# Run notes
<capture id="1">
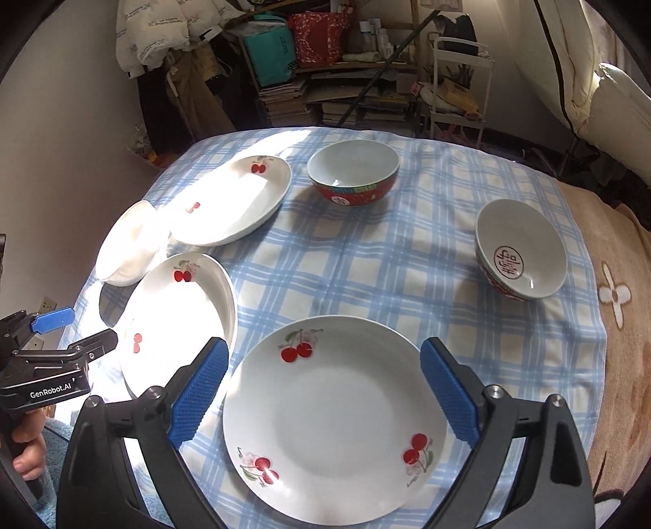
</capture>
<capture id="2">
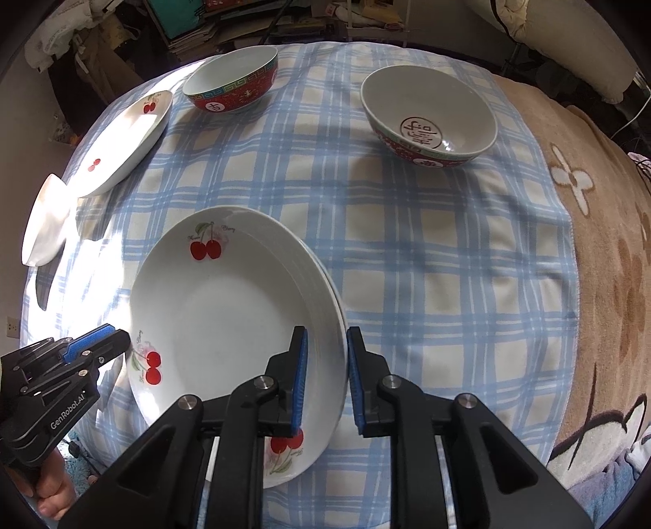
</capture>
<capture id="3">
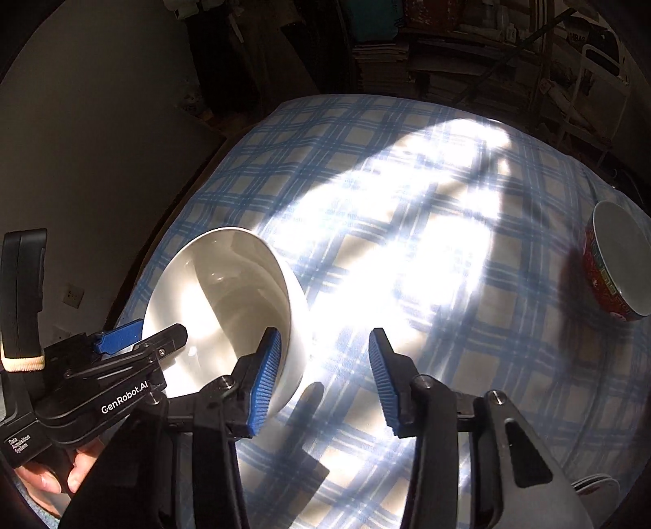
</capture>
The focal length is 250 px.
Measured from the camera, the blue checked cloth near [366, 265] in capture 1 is 255 mm away.
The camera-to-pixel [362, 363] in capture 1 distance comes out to 207 mm.
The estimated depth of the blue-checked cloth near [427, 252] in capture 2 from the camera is 170 mm.
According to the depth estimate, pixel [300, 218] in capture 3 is 221 mm from the camera.
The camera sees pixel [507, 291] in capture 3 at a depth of 150 mm.
